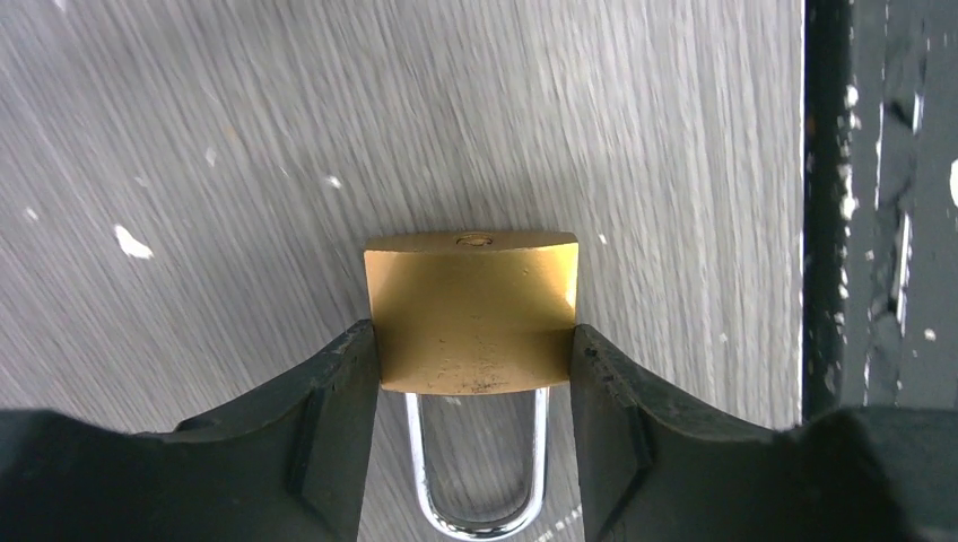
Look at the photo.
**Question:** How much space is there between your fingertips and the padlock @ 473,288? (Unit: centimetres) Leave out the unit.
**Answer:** 2.6

